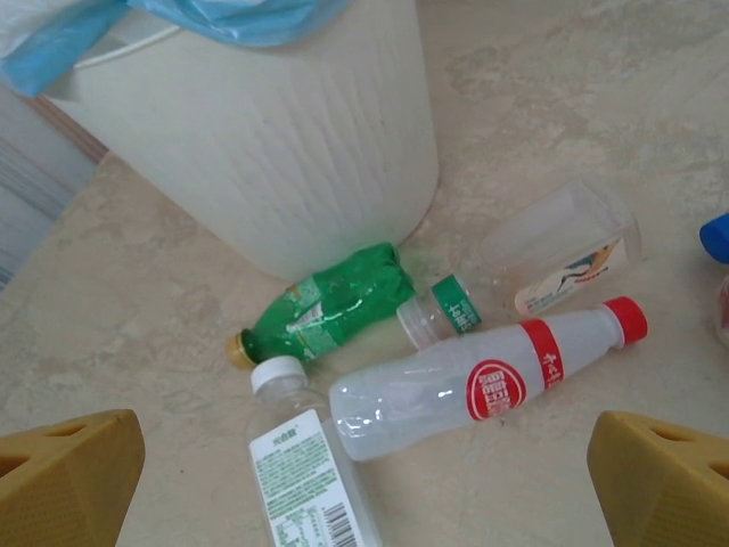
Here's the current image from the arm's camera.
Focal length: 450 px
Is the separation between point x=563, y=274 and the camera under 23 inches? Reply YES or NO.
YES

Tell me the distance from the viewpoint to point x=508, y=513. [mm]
About 273 millimeters from the camera.

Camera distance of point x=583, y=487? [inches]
Somewhere near 10.5 inches.

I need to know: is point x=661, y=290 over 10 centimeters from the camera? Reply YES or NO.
YES

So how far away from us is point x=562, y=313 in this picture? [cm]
The depth is 29.8 centimeters.

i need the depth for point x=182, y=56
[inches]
It's 7.5 inches away.

